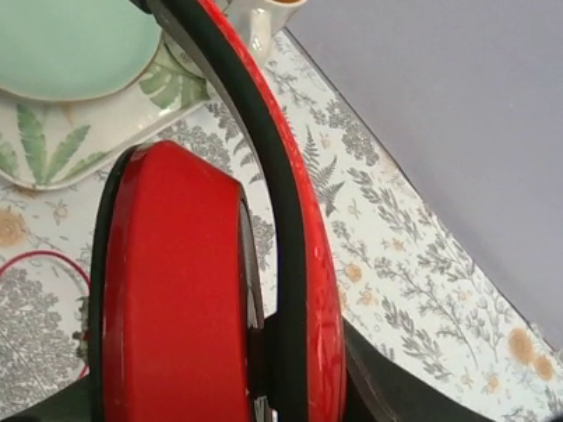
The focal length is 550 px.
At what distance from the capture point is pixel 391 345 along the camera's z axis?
1.711ft

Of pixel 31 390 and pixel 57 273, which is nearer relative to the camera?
pixel 31 390

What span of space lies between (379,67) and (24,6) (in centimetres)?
34.0

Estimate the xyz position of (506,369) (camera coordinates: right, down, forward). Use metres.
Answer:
(0.243, 0.172, 0.590)

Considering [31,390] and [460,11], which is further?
[460,11]

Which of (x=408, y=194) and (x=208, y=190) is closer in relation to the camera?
(x=208, y=190)

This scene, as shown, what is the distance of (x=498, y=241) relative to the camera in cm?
61.7

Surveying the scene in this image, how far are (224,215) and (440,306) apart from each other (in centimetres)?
52.7

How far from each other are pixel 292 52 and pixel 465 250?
0.291 m

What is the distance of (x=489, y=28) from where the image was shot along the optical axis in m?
0.502

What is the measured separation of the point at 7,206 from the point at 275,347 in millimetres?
363

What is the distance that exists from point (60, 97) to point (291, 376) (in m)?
0.385

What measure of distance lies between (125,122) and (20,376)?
0.216 metres

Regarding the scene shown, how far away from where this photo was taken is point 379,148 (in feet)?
1.991

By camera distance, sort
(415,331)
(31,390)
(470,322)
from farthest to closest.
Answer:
(470,322) → (415,331) → (31,390)

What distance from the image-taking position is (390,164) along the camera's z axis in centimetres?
60.8

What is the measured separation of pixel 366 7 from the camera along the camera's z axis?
557 mm

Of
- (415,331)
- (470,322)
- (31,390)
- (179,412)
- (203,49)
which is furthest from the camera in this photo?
(470,322)

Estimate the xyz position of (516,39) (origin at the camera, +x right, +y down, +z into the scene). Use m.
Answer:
(0.203, -0.148, 0.494)

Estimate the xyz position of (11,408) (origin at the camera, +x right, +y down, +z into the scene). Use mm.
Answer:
(-178, 130, 344)

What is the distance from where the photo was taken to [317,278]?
88mm

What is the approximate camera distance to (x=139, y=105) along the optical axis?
0.468 metres

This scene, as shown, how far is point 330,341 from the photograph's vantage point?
87 millimetres
